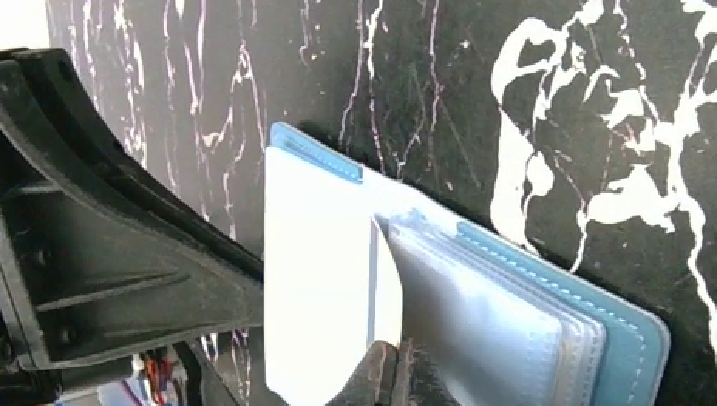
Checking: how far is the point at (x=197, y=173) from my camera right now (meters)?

0.335 meters

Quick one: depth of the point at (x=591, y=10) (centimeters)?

12.3 centimeters

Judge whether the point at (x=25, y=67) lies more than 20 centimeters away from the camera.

Yes

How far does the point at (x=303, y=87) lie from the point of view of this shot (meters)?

0.226 meters

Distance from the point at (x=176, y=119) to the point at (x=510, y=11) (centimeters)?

24.0 centimeters

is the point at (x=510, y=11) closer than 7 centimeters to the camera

No

